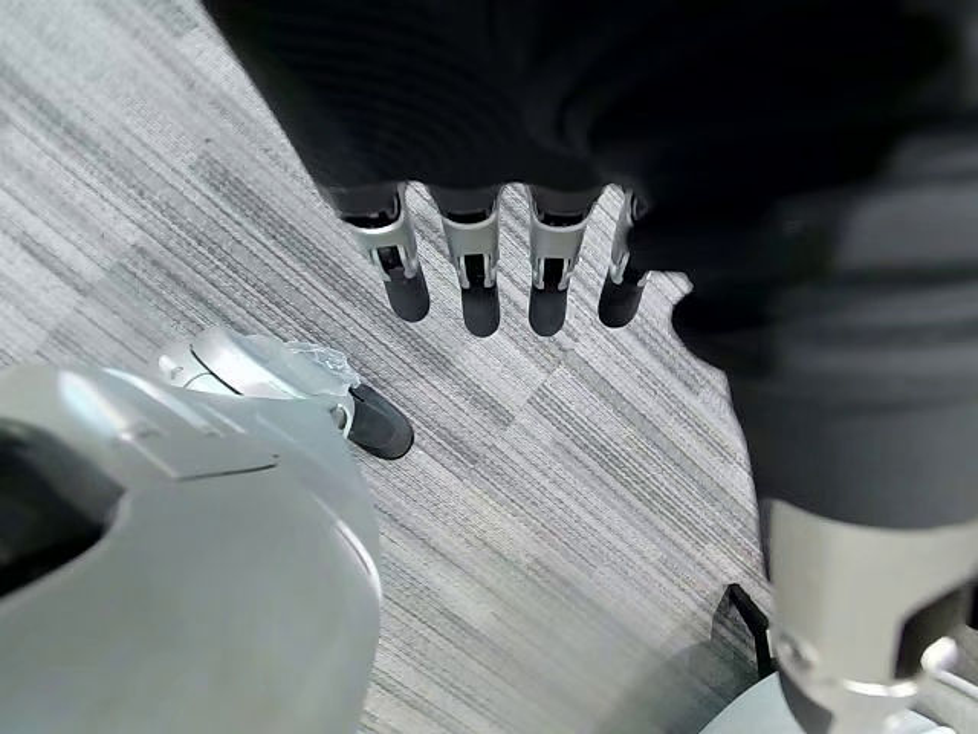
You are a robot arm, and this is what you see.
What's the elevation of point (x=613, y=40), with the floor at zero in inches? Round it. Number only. 21
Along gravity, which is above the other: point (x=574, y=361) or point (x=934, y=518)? point (x=934, y=518)
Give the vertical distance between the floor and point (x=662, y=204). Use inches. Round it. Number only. 21
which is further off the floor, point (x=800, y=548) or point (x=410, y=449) point (x=800, y=548)
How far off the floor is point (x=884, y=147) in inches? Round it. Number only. 22
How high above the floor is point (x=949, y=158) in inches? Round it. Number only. 22
